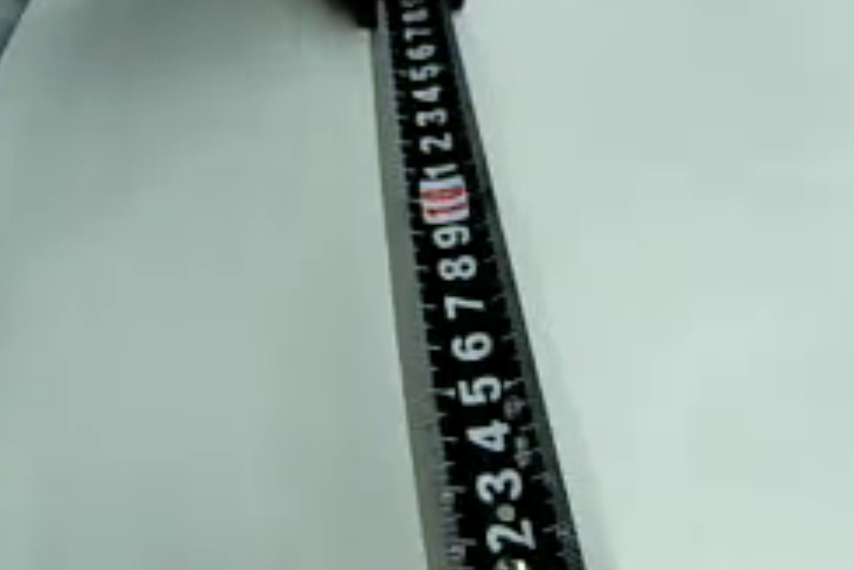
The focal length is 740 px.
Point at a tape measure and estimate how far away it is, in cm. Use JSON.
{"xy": [491, 470], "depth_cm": 13.1}
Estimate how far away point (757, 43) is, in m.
0.225
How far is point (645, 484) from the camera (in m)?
0.144
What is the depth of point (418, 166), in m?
0.184
